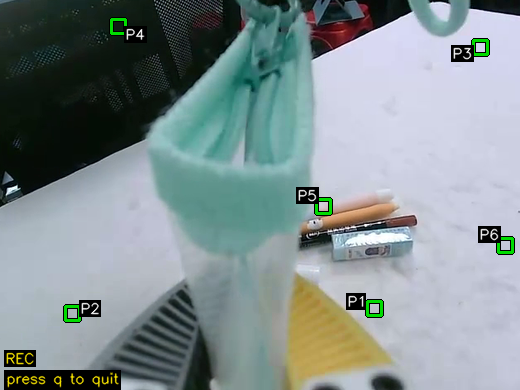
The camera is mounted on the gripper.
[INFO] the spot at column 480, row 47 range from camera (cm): 49
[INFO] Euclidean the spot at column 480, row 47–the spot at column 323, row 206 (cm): 35
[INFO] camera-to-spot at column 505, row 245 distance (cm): 27
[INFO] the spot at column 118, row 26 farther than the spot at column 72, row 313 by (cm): 20
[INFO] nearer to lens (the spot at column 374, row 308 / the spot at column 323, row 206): spot at column 374, row 308
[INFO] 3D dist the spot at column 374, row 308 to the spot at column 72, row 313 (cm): 23
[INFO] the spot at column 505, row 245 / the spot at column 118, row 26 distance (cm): 50
